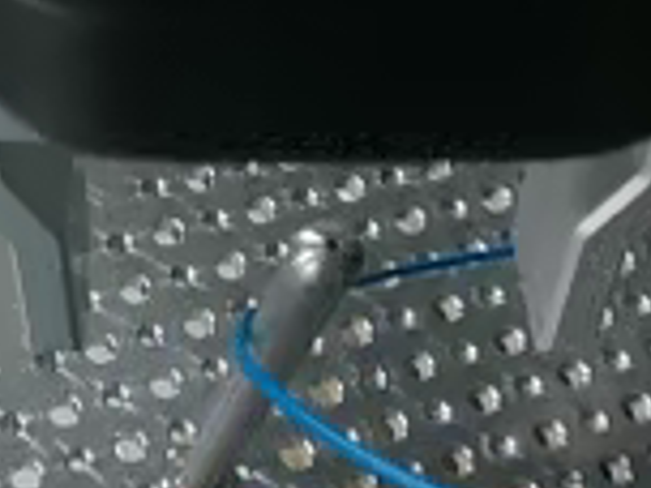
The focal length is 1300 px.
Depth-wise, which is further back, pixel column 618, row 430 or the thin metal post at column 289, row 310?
pixel column 618, row 430
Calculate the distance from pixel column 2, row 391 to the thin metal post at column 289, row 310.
15.1 cm
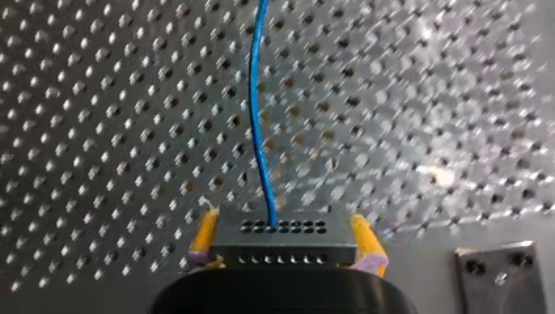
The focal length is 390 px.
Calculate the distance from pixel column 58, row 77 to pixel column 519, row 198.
31.7 cm
